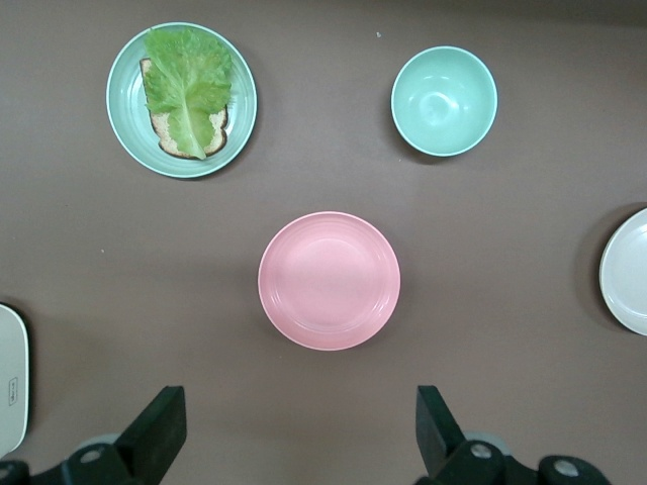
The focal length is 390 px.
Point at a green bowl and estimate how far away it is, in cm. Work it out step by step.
Location: (443, 96)
Opposite edges: (444, 46), (444, 156)
Span in the image = 156 - 46 = 110 px
True span ≈ 13.6 cm
Depth = focal length × true span / span in the image = 390 × 13.6 / 110 = 48.2 cm
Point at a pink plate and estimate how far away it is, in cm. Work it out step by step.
Location: (329, 273)
Opposite edges: (259, 281), (399, 281)
Span in the image = 399 - 259 = 140 px
True span ≈ 19.6 cm
Depth = focal length × true span / span in the image = 390 × 19.6 / 140 = 54.6 cm
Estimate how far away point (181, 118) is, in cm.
51.3
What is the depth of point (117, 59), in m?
0.518
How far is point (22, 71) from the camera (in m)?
0.535
